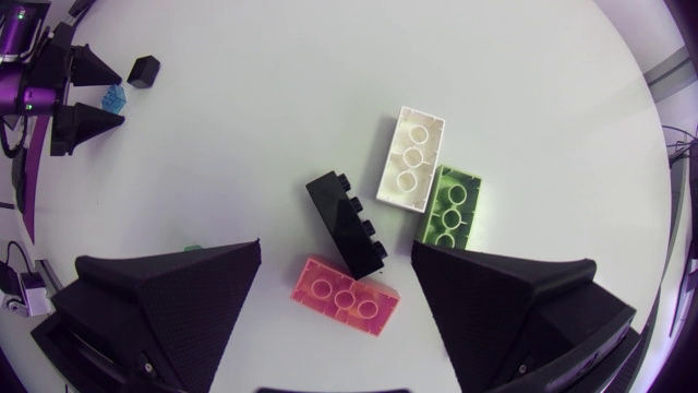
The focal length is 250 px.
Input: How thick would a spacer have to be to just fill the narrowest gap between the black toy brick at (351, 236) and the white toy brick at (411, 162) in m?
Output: 0.011 m.
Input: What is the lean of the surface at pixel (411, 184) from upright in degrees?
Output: 85°.
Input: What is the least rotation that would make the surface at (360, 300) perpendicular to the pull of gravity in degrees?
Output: 6°.
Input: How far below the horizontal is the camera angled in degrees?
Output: 85°.
